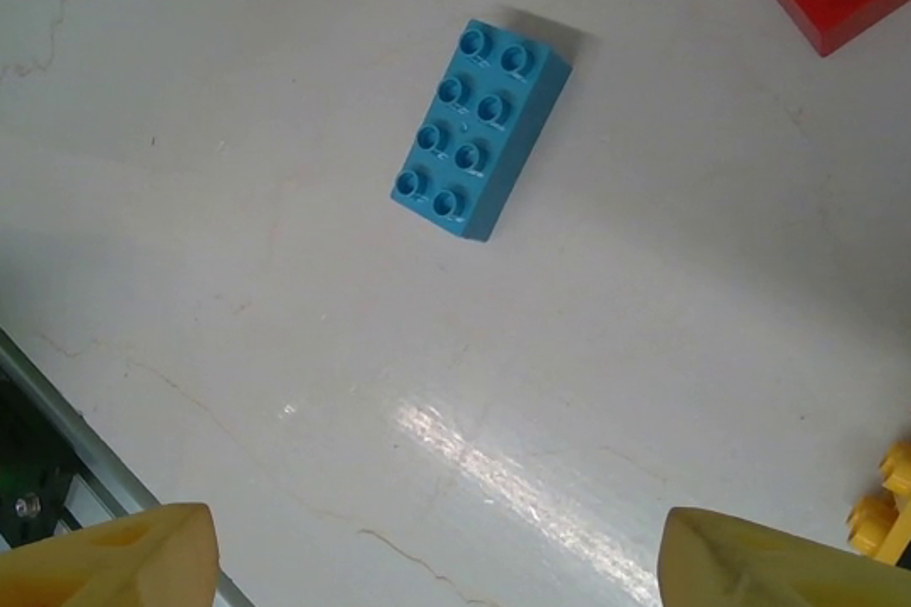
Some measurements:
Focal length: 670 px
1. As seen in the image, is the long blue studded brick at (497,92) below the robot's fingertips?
no
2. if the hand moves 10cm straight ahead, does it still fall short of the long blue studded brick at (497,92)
yes
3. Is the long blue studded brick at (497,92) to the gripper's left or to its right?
right
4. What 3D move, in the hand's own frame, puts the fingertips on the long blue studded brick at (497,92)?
1.8cm right, 3.7cm up, 14.5cm forward
